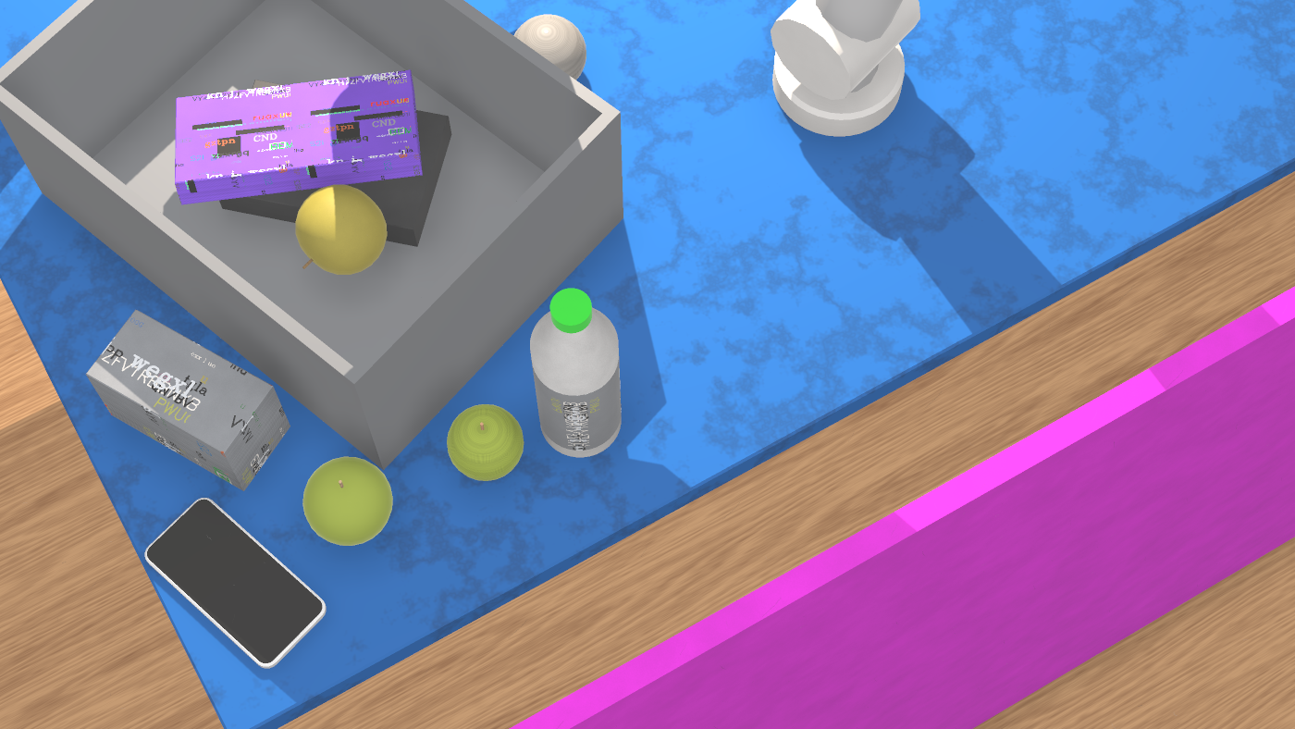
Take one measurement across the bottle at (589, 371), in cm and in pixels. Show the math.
Real size: about 6.4 cm
Endpoints: (534, 374), (619, 370)
Size in the image = sqrt((619 - 534)^2 + (374 - 370)^2) = 85 px
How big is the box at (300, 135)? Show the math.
Real size: about 19.7 cm
Endpoints: (174, 151), (416, 122)
Size in the image = sqrt((416 - 174)^2 + (151 - 122)^2) = 244 px
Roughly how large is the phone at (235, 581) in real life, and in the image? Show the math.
Real size: about 14.3 cm
Endpoints: (172, 523), (299, 640)
Size in the image = sqrt((299 - 172)^2 + (640 - 523)^2) = 173 px
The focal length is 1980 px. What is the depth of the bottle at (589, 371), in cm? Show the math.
Depth = focal length * real size / size in the image = 1980 * 6.4 / 85 = 149.1 cm
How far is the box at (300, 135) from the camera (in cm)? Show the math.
Depth = focal length * real size / size in the image = 1980 * 19.7 / 244 = 159.9 cm
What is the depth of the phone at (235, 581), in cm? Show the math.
Depth = focal length * real size / size in the image = 1980 * 14.3 / 173 = 163.7 cm
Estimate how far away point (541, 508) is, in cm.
157.6
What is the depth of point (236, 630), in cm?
152.6
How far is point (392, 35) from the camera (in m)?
1.705
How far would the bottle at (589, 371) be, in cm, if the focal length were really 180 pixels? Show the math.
Depth = focal length * real size / size in the image = 180 * 6.4 / 85 = 13.6 cm
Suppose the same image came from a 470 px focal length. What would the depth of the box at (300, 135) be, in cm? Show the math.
Depth = focal length * real size / size in the image = 470 * 19.7 / 244 = 37.9 cm
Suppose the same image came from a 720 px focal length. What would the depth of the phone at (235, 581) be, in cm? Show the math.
Depth = focal length * real size / size in the image = 720 * 14.3 / 173 = 59.5 cm
